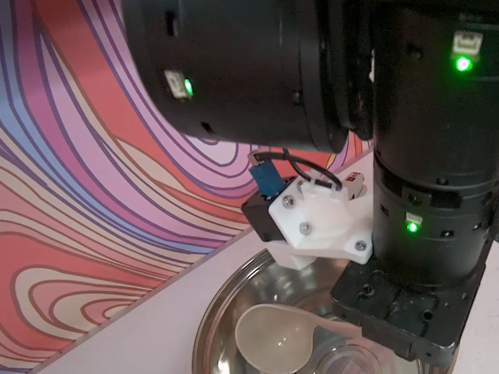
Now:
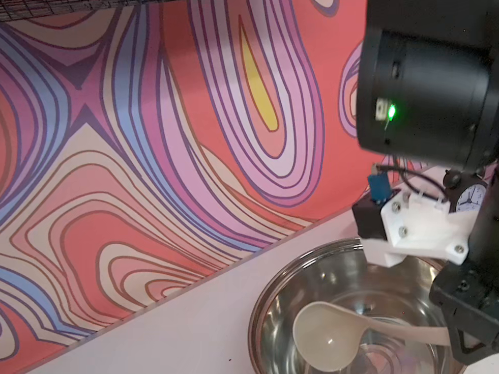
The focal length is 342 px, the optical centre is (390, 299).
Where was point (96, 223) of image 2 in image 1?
[1, 247]
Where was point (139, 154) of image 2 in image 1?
[37, 158]
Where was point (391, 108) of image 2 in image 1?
moved
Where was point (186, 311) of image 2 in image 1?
[132, 333]
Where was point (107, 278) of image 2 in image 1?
[29, 308]
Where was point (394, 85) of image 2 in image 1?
moved
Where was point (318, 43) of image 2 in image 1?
out of view
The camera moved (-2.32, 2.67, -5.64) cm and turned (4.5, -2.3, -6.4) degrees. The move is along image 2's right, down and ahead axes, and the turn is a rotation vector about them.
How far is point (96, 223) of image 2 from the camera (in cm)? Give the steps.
Match in image 1: (1, 247)
Lens distortion: small, but non-square pixels can throw off triangulation
Depth: about 49.3 cm
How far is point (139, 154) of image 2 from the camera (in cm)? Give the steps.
Match in image 1: (37, 158)
Lens distortion: small, but non-square pixels can throw off triangulation
Depth: about 48.7 cm
